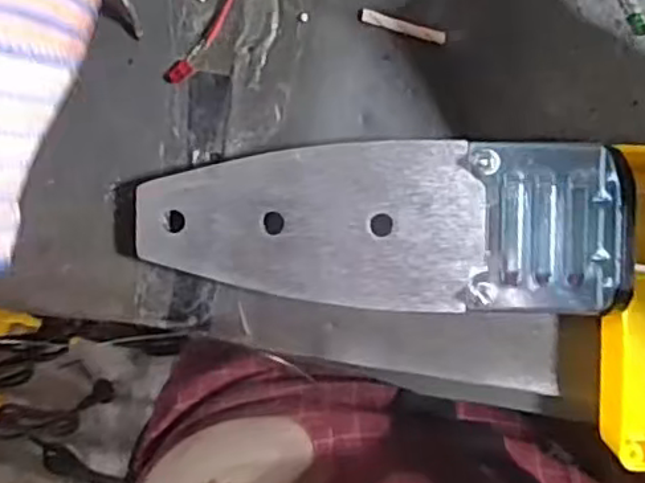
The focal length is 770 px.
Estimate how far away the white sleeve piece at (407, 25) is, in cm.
28.5
